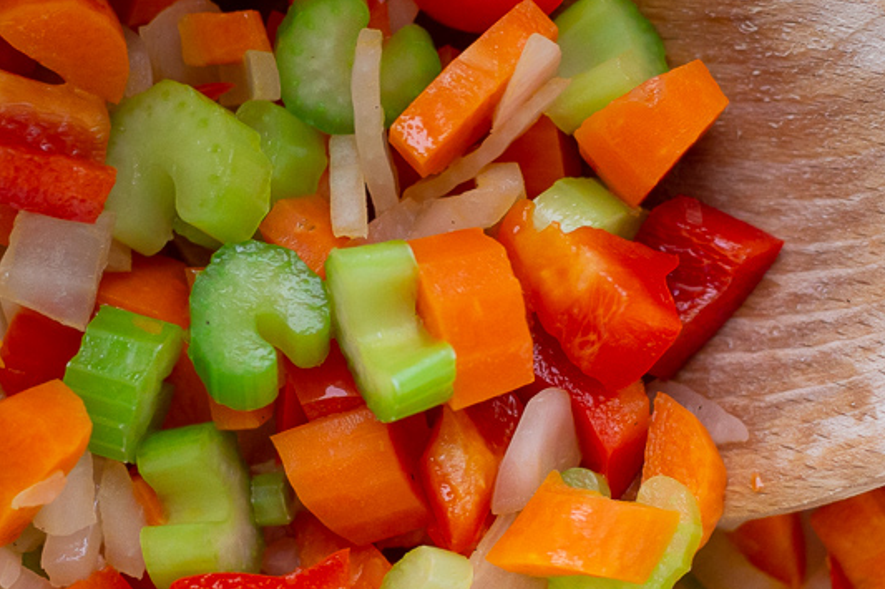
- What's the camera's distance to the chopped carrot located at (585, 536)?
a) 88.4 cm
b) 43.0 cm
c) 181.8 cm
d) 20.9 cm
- d
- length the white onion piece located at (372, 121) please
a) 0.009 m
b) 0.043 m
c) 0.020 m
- c
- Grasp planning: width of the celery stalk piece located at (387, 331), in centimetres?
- 0.9 cm
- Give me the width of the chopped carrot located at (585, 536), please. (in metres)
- 0.009 m
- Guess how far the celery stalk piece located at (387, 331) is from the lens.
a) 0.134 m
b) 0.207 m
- b
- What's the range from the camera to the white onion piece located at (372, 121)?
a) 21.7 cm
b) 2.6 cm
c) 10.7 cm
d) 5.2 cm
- a
